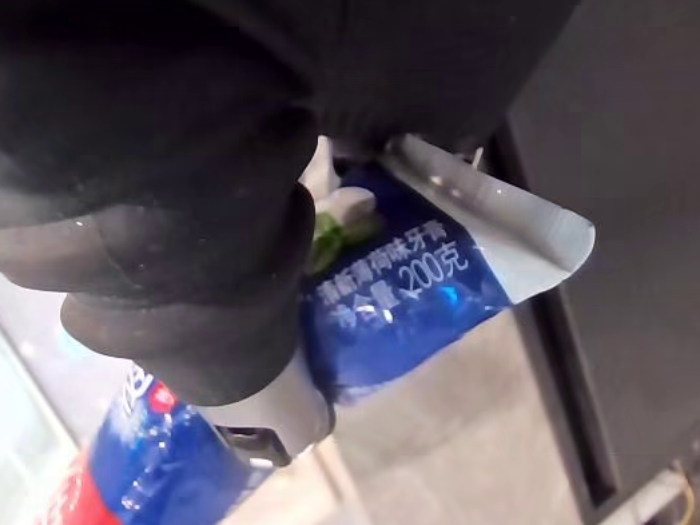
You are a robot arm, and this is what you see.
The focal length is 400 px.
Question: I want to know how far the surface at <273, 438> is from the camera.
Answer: The camera is separated from the surface at <273, 438> by 8.1 centimetres.

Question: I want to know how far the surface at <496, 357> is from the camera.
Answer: The camera is separated from the surface at <496, 357> by 25.5 centimetres.

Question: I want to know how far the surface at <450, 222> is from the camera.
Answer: The camera is separated from the surface at <450, 222> by 8.9 centimetres.

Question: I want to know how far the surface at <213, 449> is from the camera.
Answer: The camera is separated from the surface at <213, 449> by 8.3 centimetres.

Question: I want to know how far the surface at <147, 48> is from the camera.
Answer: The camera is separated from the surface at <147, 48> by 3.9 centimetres.

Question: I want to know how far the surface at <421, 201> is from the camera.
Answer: The camera is separated from the surface at <421, 201> by 9.3 centimetres.

